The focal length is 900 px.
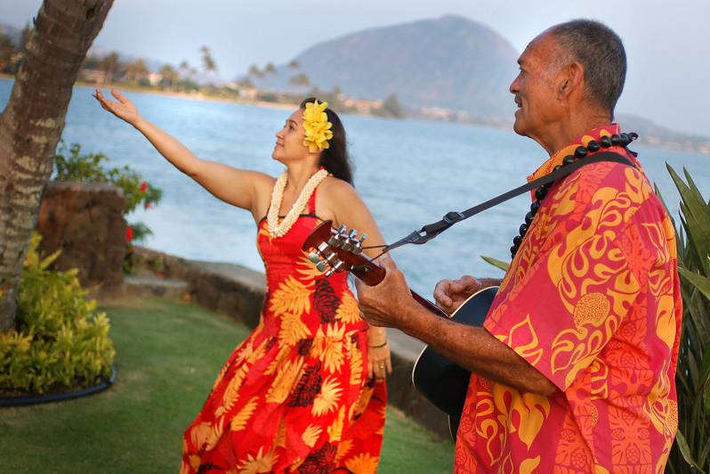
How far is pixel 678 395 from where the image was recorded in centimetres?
316

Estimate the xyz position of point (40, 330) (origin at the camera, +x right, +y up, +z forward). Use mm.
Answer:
(-1900, -562, 5434)

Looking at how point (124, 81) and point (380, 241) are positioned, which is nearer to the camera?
point (380, 241)

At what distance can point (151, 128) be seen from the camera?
163 inches

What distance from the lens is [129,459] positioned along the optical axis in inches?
187

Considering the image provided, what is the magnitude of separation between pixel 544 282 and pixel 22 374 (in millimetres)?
4119

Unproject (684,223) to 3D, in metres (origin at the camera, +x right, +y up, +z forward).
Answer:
(1.20, 0.05, 3.27)

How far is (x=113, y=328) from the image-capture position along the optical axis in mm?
7109

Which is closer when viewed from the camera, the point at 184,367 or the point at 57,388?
the point at 57,388

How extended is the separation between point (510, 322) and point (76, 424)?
3819 mm

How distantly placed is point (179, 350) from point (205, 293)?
158cm

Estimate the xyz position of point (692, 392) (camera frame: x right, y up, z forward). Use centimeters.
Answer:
(117, -54, 311)

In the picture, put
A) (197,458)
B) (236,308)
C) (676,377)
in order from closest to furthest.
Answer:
(676,377) → (197,458) → (236,308)

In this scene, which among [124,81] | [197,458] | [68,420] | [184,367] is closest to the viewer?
[197,458]

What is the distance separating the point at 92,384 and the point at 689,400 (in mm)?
3755

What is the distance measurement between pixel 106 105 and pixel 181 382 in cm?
267

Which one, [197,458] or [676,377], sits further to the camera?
[197,458]

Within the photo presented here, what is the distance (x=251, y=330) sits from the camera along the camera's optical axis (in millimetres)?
7801

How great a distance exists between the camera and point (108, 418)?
525 centimetres

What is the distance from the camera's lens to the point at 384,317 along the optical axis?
198 cm

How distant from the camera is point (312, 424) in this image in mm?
4129

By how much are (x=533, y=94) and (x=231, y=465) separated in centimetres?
258

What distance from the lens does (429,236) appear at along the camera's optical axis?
2.09 metres
